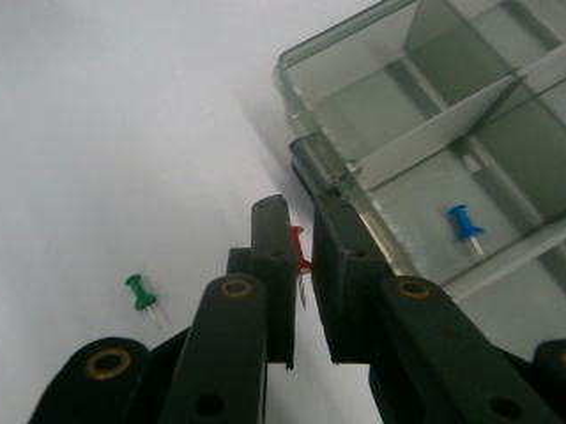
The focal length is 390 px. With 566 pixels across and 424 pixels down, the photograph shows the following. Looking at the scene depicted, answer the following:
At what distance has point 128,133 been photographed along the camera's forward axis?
0.574 ft

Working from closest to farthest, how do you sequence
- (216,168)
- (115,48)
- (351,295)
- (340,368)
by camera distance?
(351,295), (340,368), (216,168), (115,48)

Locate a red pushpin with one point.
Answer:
(296,242)

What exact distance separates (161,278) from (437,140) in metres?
0.120

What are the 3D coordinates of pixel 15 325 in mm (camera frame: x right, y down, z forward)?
(-111, 47, 153)

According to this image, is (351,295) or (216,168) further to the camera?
(216,168)

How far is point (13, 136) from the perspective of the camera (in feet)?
0.580

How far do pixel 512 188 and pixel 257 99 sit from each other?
0.370 feet

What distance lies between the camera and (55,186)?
16.9 cm

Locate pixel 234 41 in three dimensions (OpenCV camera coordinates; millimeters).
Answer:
(-24, -83, 186)

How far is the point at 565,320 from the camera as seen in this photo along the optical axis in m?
0.144

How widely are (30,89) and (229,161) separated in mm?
110

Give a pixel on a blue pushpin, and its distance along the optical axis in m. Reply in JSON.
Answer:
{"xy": [462, 221], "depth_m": 0.151}

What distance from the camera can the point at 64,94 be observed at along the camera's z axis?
0.182 metres

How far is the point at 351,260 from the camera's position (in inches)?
2.80

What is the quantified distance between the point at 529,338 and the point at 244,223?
114mm

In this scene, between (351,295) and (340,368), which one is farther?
(340,368)

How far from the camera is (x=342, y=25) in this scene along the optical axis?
0.137 meters

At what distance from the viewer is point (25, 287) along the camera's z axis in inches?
6.17

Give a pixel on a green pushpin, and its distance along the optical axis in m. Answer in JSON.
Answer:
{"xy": [140, 294], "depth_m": 0.148}
